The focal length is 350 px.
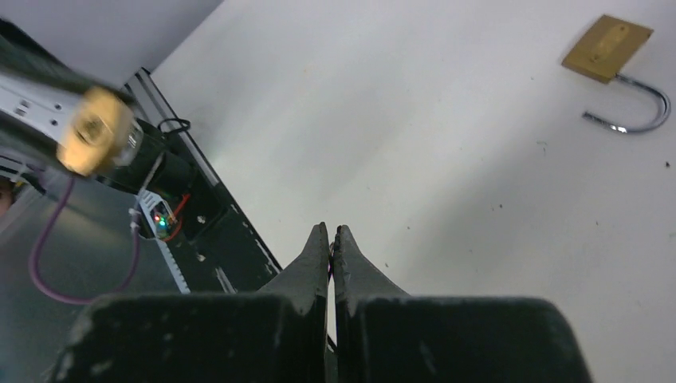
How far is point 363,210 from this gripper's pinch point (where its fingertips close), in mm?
262

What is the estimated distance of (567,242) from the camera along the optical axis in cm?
32.3

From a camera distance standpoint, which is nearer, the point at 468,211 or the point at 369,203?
the point at 468,211

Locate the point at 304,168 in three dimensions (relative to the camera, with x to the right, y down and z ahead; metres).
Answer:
(-0.042, -0.032, 0.459)

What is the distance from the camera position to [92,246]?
554 millimetres

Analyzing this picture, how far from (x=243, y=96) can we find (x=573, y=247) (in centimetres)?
47.9

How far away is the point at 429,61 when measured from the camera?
444 mm

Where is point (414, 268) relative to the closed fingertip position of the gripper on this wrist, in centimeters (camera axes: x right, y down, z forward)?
(8.4, 6.4, 21.7)

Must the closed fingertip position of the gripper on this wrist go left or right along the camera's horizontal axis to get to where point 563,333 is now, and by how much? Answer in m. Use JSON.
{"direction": "right", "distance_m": 0.023}

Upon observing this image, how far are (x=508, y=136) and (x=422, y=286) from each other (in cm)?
18.8

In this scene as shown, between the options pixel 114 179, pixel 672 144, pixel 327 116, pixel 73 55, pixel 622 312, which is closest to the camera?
pixel 622 312

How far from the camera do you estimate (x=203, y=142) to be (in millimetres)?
546

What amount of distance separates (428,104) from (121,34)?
1.875ft

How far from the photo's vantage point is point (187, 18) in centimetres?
67.2

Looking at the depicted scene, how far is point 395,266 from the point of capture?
1.227ft

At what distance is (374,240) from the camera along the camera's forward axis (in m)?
0.392

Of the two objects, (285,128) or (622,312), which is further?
(285,128)

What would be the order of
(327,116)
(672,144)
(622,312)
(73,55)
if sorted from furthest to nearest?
(73,55) > (327,116) > (672,144) > (622,312)

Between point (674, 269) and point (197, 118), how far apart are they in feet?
2.026

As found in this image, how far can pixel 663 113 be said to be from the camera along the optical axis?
0.329m

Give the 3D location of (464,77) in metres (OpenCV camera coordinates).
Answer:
(0.156, -0.140, 0.419)

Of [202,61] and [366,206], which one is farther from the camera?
[202,61]

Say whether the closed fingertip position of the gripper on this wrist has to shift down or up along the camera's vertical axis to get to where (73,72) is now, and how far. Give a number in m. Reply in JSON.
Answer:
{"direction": "up", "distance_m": 0.061}

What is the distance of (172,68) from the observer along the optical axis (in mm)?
642

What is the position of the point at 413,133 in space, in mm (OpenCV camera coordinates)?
(94, -72, 419)

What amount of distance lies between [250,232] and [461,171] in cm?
27.4

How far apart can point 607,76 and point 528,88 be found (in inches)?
2.79
